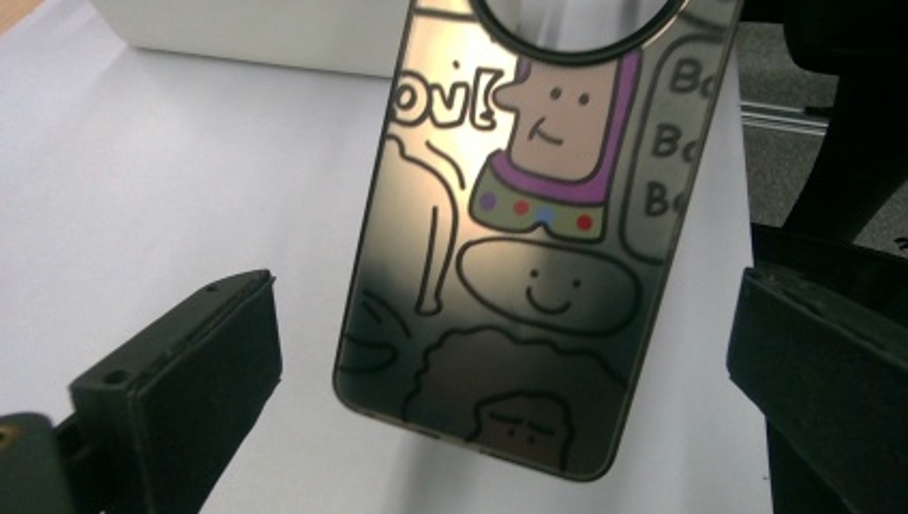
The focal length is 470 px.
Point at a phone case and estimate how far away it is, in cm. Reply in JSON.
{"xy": [542, 140], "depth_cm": 11.6}
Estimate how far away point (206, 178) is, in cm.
25.2
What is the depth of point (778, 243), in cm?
38.5
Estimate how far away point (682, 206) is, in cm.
11.0
